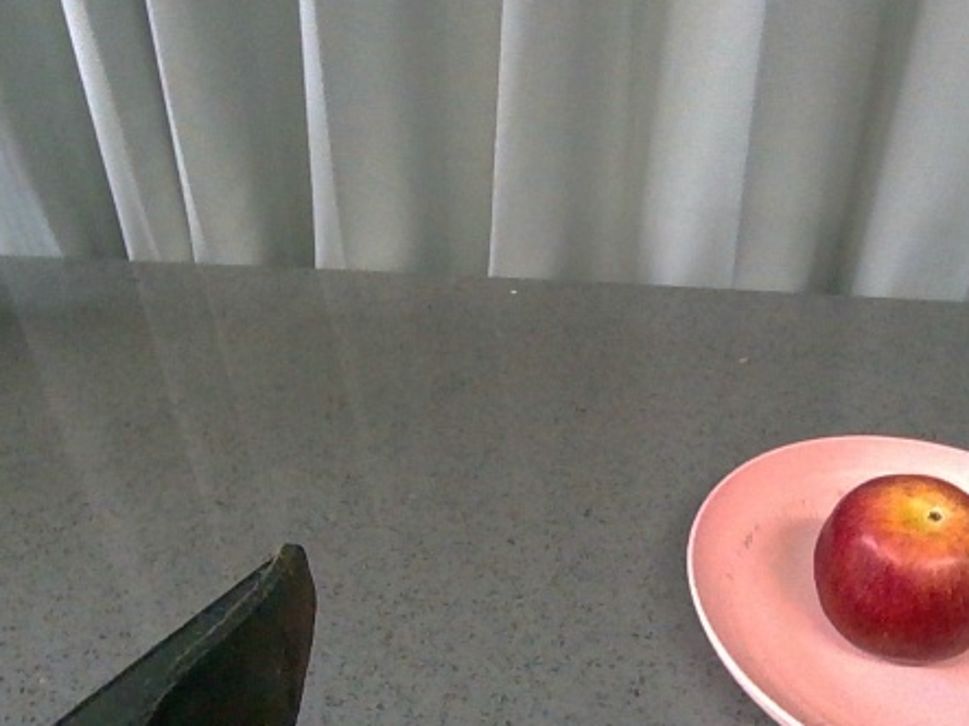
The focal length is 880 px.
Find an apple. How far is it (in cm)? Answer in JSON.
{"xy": [911, 556], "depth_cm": 35.8}
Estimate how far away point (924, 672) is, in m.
0.38
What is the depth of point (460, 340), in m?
0.66
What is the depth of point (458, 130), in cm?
70.4
